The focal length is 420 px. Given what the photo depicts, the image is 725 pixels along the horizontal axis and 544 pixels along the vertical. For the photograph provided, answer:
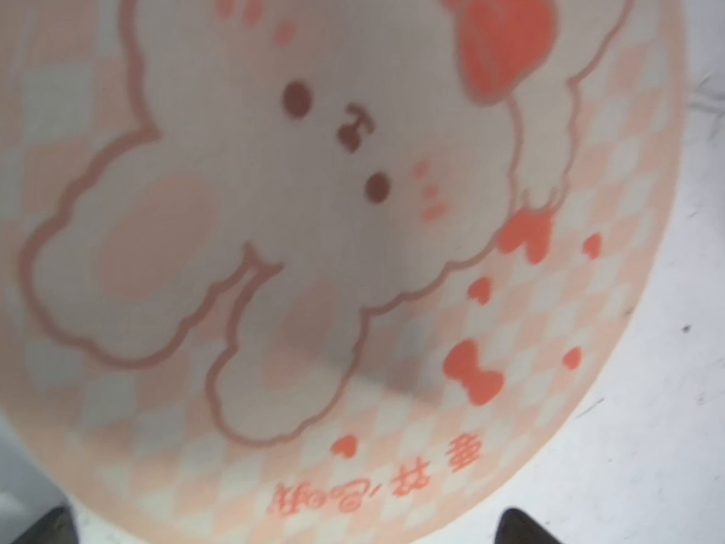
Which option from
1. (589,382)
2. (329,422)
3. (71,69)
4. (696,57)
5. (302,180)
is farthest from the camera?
(589,382)

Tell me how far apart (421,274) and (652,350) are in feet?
0.35

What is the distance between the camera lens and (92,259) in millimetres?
72

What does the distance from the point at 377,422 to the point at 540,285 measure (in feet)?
0.20

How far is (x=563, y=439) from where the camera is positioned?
16.0cm

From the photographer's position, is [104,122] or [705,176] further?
[705,176]

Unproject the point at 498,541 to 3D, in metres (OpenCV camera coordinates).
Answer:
(0.030, 0.058, 0.099)

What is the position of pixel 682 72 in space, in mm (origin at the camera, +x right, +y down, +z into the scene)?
(83, -49, 130)

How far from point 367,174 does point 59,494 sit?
9.5 cm

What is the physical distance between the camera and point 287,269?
92mm

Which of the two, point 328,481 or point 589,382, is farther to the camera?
point 589,382

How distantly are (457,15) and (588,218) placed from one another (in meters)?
0.07

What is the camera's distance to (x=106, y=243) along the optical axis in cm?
7.3

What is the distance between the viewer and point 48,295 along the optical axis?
6.9 cm

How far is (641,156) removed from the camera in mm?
133

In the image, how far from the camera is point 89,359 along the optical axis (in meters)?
0.08

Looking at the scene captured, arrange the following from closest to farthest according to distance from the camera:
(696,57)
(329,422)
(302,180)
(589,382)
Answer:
1. (302,180)
2. (329,422)
3. (696,57)
4. (589,382)

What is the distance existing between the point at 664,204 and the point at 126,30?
15.1cm

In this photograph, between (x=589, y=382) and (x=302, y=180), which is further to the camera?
(x=589, y=382)

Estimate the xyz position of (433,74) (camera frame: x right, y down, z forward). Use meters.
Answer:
(0.014, -0.039, 0.095)

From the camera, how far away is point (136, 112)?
0.07 m

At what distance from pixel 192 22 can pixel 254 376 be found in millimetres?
68

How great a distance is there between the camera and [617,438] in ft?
0.57
